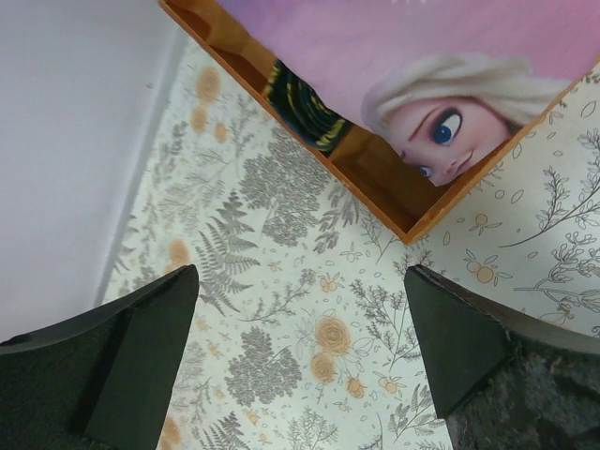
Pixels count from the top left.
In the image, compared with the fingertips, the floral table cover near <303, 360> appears lower.
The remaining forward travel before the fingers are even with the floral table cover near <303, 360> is 6.3cm.
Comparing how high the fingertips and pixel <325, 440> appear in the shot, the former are higher.
